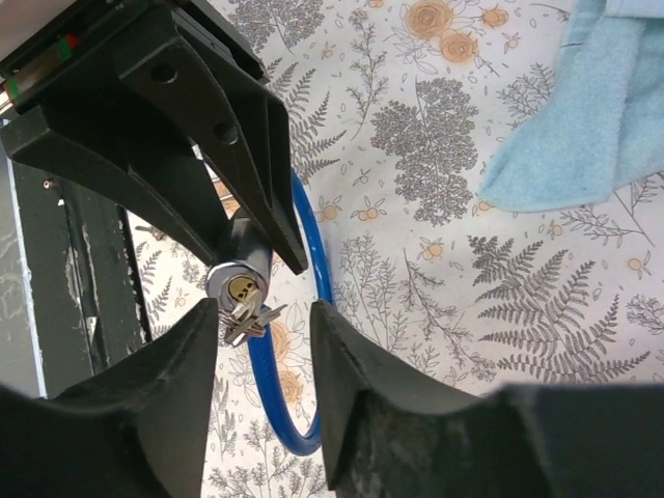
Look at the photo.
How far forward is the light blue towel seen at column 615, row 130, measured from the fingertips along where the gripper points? 0.181 metres
